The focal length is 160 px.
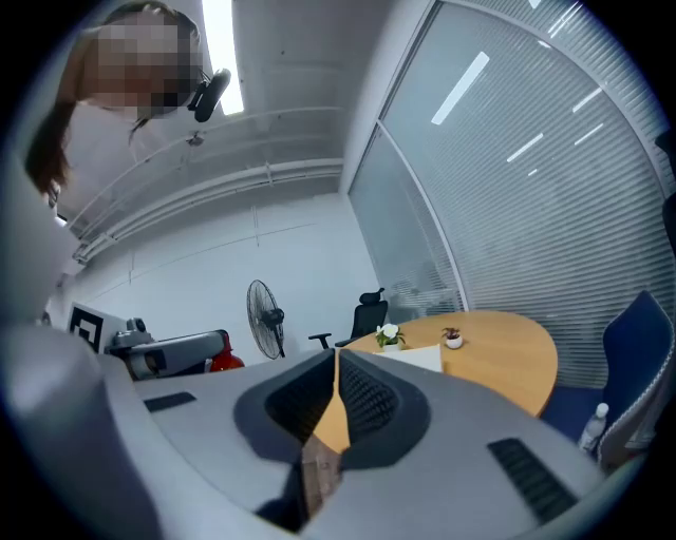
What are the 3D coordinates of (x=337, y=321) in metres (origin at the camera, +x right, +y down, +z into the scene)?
(-0.045, 0.629, 1.916)

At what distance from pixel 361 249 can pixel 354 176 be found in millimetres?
939

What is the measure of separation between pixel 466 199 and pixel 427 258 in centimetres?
51.0

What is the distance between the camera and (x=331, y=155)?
7.264 feet

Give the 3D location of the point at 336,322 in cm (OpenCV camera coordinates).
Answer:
(-5.8, 64.2, 191.3)

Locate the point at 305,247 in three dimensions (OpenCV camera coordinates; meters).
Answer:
(-0.468, -0.305, 2.074)

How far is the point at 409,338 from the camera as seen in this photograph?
79.0 cm

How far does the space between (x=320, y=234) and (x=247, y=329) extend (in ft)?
5.086

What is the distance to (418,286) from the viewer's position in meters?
1.270

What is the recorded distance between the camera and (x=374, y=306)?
158.5 cm

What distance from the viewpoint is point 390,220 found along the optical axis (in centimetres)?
142.5

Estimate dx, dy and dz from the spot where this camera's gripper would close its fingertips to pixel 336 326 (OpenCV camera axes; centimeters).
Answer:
(-5.1, 64.0, 179.7)

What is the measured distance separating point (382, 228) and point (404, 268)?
46.8 cm

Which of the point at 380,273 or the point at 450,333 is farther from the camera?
the point at 380,273

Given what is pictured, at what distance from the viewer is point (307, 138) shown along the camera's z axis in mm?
1915

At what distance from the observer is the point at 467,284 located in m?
0.823

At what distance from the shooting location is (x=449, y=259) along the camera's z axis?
2.994ft

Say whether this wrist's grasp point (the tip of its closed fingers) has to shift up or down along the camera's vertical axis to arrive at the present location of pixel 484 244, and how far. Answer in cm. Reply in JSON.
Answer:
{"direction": "up", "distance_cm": 19.2}

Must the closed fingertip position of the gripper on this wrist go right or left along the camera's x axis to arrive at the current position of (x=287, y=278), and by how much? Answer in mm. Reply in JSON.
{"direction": "left", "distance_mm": 664}

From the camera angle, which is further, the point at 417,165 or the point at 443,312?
the point at 443,312

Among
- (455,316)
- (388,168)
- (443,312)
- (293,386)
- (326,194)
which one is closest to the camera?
(293,386)

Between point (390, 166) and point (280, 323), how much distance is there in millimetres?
1795

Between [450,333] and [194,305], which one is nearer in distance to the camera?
[450,333]

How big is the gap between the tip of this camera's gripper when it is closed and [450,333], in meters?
0.627

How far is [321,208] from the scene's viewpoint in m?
2.254

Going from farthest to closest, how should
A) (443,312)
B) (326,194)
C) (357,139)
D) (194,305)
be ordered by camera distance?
1. (326,194)
2. (194,305)
3. (357,139)
4. (443,312)

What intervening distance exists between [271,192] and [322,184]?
81.3cm
